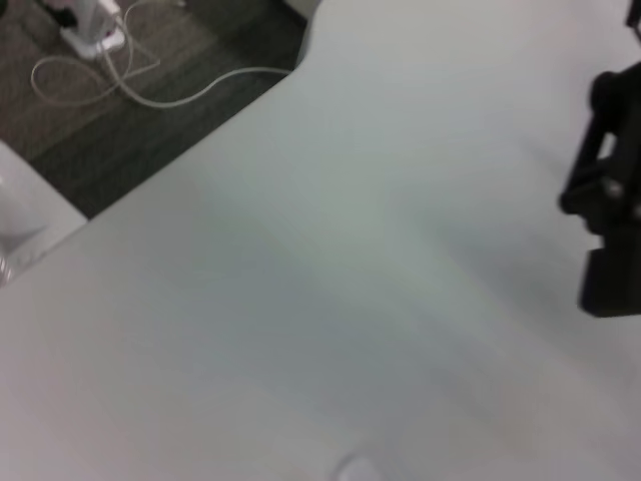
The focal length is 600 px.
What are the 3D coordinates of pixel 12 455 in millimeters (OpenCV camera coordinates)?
(-108, 73, 209)

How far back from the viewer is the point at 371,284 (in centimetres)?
27.5

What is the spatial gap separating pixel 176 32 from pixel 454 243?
1157 mm

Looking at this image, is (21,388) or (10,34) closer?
(21,388)

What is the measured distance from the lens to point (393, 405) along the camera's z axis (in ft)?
0.827

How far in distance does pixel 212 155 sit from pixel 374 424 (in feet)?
0.461

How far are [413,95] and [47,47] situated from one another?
1.100 metres

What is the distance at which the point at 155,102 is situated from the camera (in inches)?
47.49

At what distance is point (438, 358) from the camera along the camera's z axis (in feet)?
0.877

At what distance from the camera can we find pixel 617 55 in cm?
39.8

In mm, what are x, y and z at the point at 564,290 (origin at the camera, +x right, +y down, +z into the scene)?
(117, 24, 302)

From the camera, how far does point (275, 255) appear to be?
27.0cm

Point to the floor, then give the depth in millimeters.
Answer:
(150, 86), 1222 millimeters

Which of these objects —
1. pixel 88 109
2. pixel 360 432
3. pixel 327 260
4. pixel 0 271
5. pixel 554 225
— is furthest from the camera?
pixel 88 109

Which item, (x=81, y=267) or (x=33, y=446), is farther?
(x=81, y=267)

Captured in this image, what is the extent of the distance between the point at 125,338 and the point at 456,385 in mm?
139

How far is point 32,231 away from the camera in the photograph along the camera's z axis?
0.734 m

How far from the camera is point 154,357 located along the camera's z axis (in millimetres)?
236
